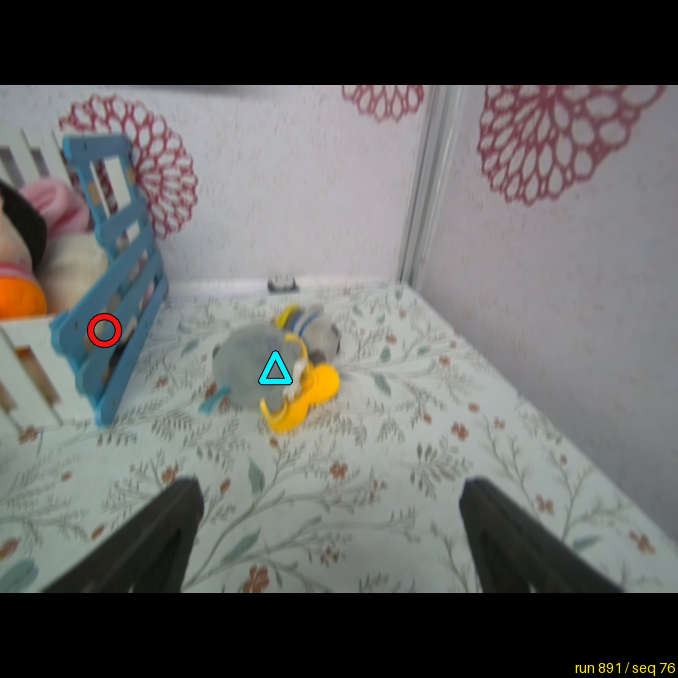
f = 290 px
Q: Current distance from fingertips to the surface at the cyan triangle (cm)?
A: 16.4
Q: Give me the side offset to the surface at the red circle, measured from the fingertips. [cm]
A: left by 22.3
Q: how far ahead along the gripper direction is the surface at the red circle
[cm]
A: 18.6
